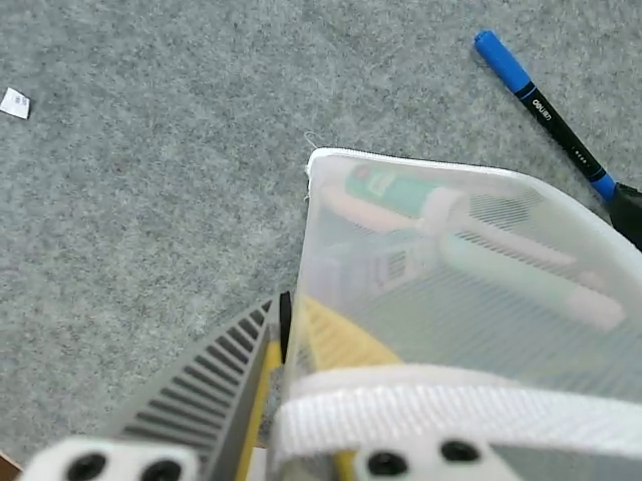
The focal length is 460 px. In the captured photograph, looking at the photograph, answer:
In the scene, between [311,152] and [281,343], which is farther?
[311,152]

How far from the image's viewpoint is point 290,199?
253mm

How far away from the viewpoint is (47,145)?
23.6cm

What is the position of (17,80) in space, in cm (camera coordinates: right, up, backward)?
(-14.9, 7.8, -23.2)

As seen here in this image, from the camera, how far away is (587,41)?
0.875 ft

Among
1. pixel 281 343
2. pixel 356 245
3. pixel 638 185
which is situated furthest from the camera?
pixel 638 185

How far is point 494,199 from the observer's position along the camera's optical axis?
24.8 cm

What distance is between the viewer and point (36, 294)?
24.2 centimetres

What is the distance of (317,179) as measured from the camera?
0.248 meters

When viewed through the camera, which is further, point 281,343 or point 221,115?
point 221,115

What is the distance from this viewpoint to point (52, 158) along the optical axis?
0.237 m

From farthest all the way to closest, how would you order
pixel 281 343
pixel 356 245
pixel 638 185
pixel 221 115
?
pixel 638 185, pixel 221 115, pixel 356 245, pixel 281 343

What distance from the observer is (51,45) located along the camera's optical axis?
0.232m

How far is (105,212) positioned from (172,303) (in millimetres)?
59

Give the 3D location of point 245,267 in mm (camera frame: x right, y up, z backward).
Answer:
(-36, -19, -253)

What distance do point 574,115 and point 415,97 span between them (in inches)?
3.86

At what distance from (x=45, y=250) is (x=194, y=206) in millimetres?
80

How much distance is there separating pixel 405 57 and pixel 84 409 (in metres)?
0.262

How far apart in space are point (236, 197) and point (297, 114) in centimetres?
5.7

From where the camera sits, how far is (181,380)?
91 millimetres

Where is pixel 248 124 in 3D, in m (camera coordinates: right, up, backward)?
(-0.034, 0.059, -0.247)

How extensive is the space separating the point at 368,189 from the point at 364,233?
28mm
